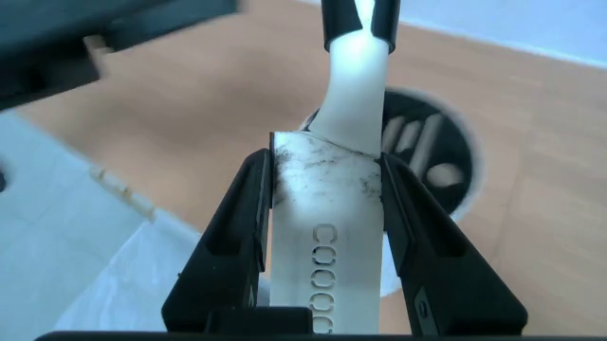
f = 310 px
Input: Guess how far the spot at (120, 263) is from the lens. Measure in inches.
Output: 50.6 inches
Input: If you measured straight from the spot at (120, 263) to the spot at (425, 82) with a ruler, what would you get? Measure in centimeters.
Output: 133.6 centimeters
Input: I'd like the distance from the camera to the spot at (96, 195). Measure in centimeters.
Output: 106.5 centimeters
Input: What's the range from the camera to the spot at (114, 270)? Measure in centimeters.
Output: 127.9 centimeters
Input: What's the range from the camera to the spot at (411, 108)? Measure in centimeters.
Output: 27.0 centimeters
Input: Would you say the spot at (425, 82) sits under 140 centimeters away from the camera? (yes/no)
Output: yes
